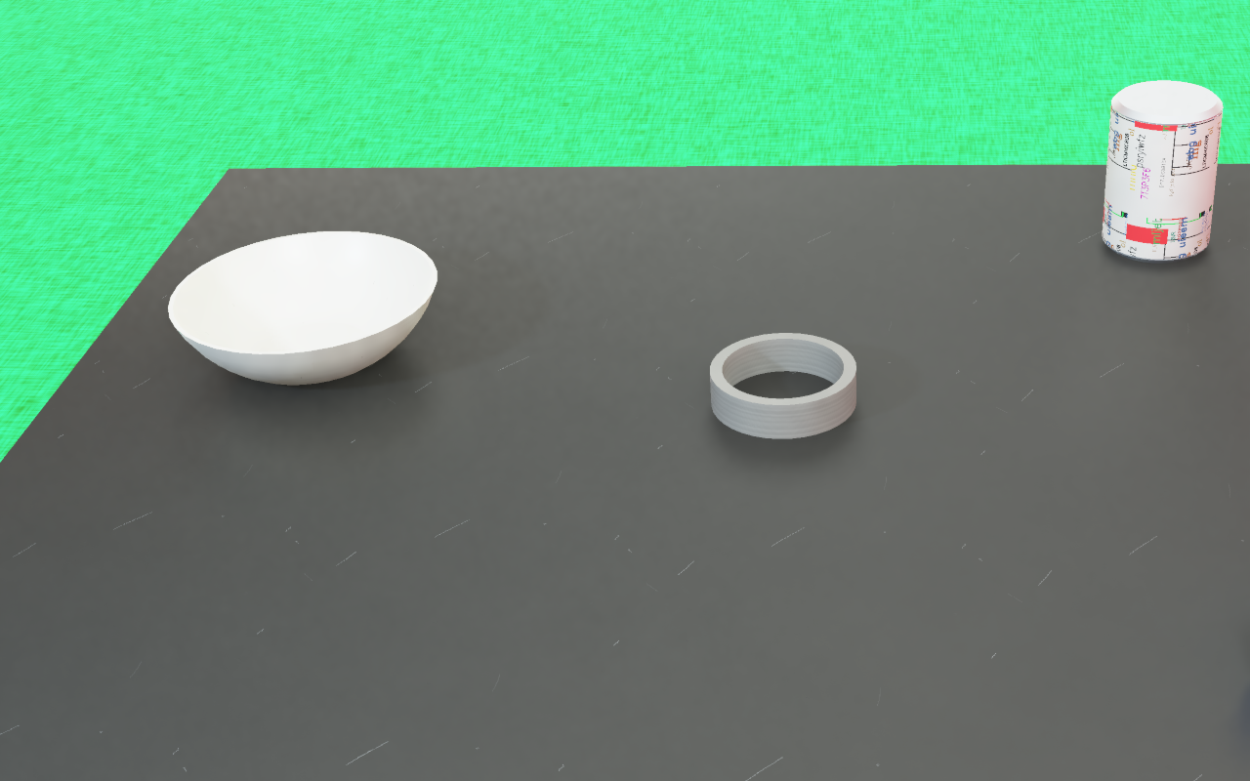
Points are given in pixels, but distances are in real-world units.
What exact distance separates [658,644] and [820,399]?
0.746 ft

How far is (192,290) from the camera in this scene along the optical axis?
4.204 ft

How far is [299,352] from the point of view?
1181 mm

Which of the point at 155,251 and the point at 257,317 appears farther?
the point at 155,251

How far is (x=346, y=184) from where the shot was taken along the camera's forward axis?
1529mm

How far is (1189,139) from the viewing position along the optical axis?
1.268m

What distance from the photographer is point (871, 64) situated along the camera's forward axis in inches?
155.41

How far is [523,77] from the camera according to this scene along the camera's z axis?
4.013m

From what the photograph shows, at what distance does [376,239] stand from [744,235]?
0.902ft

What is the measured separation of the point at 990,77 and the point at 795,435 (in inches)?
112.17

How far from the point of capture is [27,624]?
1032mm

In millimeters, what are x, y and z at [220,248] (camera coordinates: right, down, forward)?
(-310, -109, 1439)

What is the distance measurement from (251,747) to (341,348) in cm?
32.8

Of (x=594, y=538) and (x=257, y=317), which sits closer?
(x=594, y=538)

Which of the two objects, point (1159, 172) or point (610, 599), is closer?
point (610, 599)

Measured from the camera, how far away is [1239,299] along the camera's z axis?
1266 mm

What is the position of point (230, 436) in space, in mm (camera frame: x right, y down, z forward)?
(-250, 29, 1193)
